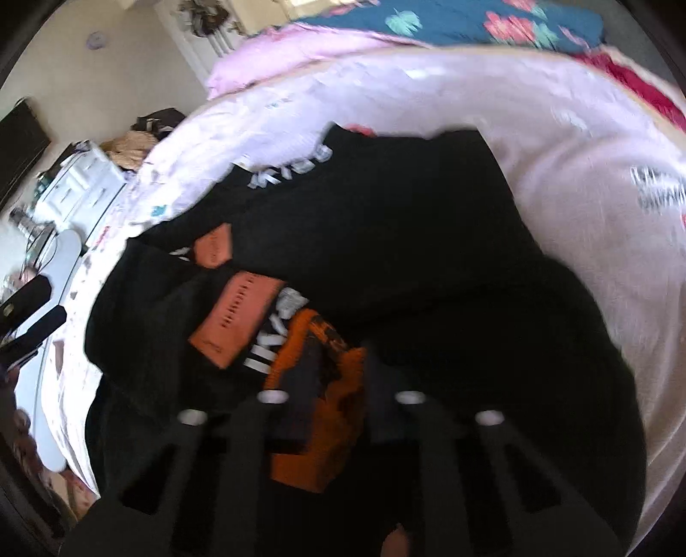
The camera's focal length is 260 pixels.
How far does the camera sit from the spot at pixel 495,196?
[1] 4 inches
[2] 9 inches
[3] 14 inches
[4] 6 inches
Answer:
[4]
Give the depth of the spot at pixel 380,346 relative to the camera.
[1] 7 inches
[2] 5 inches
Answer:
[2]
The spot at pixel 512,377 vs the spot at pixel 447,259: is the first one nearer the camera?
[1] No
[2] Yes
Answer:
[2]
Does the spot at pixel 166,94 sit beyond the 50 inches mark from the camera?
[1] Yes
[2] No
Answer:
[1]
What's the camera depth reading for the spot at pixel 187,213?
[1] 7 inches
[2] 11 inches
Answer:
[2]
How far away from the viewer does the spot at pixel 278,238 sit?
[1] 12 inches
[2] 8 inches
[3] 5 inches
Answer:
[2]
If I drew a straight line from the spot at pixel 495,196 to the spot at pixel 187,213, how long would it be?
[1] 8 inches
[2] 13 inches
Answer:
[2]
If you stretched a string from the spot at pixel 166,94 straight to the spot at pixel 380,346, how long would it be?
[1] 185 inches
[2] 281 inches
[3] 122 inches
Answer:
[3]
